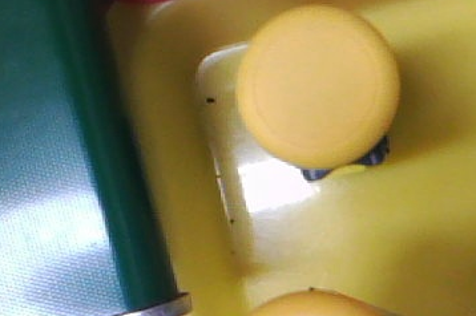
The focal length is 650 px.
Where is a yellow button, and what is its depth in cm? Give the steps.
Location: (318, 79)
Opposite edges: (282, 159), (354, 15)
Size in the image = sqrt((354 - 282)^2 + (159 - 15)^2) = 161 px
True size ≈ 3.7 cm
Depth = focal length * true size / size in the image = 650 * 3.7 / 161 = 14.9 cm
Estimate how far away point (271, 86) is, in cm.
15.4
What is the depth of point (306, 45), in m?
0.152
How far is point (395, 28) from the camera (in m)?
0.224
